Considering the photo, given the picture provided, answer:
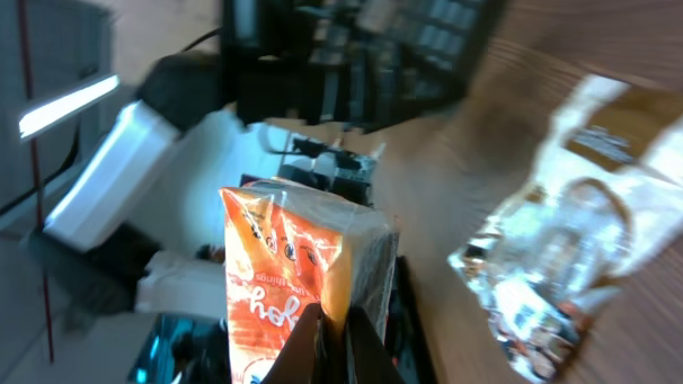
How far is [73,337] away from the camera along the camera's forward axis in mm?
3724

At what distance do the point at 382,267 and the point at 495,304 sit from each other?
256 millimetres

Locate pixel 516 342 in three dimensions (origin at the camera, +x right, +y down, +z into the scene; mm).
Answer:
(137, 118, 286)

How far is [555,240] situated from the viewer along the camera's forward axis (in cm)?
27.7

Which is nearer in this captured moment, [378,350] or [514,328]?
[378,350]

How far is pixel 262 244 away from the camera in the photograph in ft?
0.37

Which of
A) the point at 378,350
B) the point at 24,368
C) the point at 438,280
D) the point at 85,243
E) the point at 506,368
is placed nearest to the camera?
the point at 378,350

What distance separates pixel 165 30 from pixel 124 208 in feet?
1.73

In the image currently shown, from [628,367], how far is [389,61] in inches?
10.92

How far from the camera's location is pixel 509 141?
0.42 meters

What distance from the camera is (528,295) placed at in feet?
0.93

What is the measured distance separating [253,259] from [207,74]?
0.26m

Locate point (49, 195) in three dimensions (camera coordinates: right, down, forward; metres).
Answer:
(-2.169, 0.025, 2.678)

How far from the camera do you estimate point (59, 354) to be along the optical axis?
354.5cm

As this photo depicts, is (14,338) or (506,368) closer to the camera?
(506,368)

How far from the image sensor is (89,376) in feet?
11.56

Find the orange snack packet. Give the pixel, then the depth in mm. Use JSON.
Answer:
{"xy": [302, 284], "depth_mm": 105}

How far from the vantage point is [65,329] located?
147.40 inches
